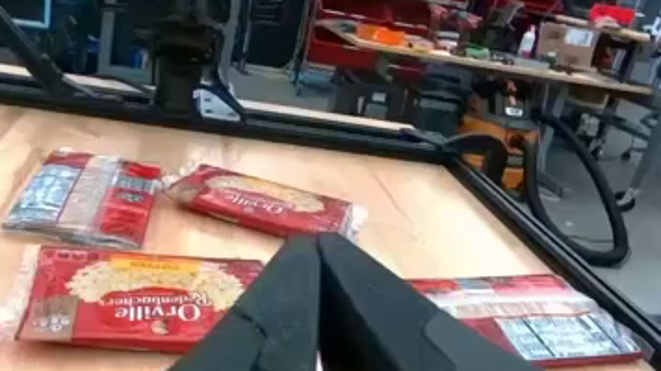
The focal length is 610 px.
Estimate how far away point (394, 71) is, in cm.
326.6
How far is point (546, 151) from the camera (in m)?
3.36
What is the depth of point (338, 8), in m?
3.88
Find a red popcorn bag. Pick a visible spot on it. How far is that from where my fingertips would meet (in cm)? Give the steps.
Where the fingertips would meet: at (309, 256), depth: about 10.9 cm
Red popcorn bag: at (86, 203), depth: about 50.2 cm
Forward = object depth - fingertip depth = 50.2 - 10.9 = 39.3 cm
Right of the fingertips: about -14.7 cm
Down from the fingertips: about 2.3 cm
Distance = sqrt(forward^2 + right^2 + down^2) = sqrt(39.3^2 + (-14.7)^2 + 2.3^2) = 42.0 cm
